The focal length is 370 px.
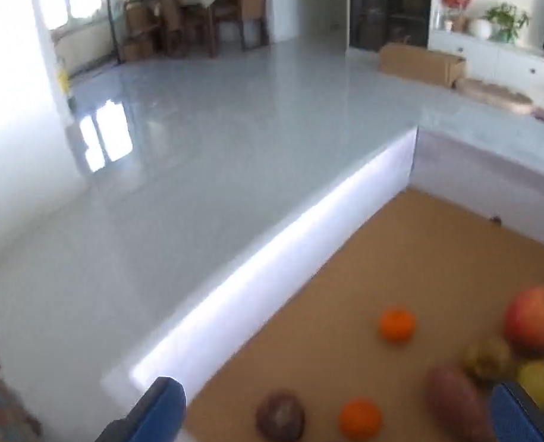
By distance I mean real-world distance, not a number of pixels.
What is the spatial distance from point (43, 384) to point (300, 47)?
376.0cm

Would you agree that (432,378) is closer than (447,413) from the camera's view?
No

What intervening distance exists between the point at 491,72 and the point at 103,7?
15.453 ft

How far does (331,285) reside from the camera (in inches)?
14.94

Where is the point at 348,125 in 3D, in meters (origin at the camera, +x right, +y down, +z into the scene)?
(0.416, -0.555, 2.023)

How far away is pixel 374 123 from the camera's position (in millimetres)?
2022

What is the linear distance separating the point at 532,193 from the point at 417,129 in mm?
177

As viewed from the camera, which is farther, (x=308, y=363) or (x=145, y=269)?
(x=145, y=269)

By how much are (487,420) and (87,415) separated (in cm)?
102.8

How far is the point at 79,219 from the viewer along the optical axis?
5.307 feet

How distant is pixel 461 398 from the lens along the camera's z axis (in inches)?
9.08

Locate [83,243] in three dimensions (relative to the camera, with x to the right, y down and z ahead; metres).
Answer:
(-0.836, 0.069, 1.469)

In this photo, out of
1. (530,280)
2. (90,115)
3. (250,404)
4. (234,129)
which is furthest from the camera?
(90,115)

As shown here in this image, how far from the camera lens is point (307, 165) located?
1721mm

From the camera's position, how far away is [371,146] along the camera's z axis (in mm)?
1813

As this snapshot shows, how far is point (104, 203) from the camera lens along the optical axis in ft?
5.564

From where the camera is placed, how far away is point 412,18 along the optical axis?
2658 millimetres

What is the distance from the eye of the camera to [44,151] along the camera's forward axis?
156.6 cm

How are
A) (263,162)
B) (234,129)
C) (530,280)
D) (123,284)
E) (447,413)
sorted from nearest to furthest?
(447,413) < (530,280) < (123,284) < (263,162) < (234,129)

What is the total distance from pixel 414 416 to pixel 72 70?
17.594 feet

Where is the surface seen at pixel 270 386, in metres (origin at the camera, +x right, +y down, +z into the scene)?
(-0.004, 0.143, 0.297)

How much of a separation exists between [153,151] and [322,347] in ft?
6.407

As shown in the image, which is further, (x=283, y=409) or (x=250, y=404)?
(x=250, y=404)
